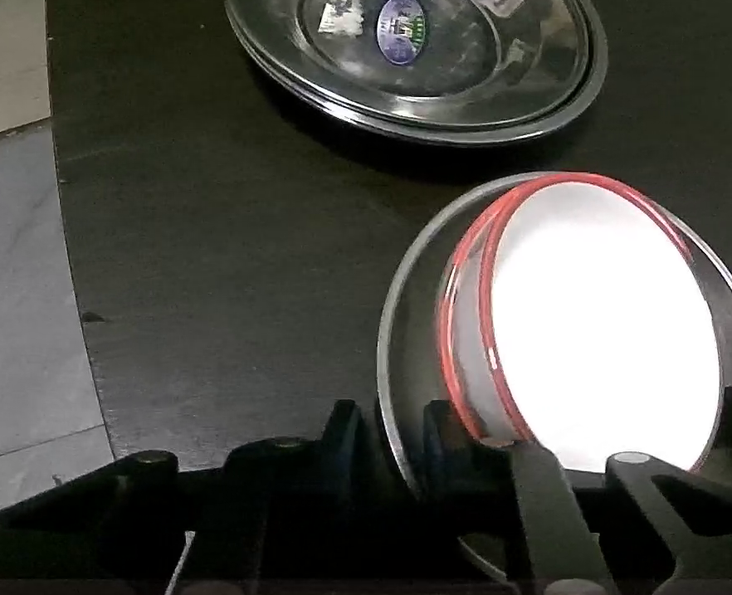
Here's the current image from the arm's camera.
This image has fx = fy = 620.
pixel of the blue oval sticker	(x=402, y=29)
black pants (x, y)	Can't see any black pants
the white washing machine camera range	White washing machine not found
